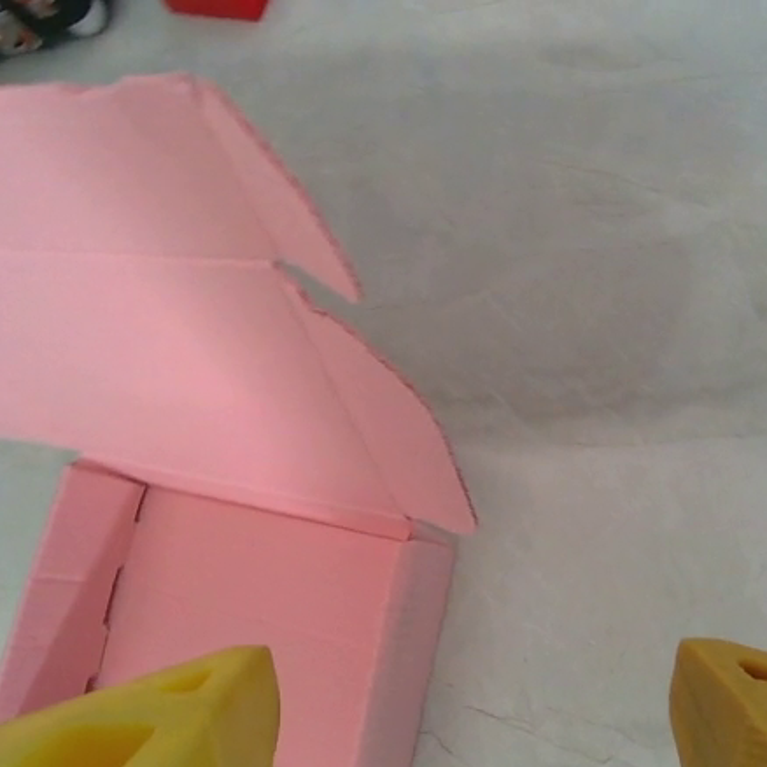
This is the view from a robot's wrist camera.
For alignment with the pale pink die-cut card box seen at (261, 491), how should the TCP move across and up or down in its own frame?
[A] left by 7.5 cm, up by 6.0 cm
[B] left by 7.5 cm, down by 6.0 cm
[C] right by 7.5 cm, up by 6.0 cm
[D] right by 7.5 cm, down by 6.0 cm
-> B
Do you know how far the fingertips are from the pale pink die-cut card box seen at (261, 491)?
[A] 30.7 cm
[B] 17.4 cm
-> B
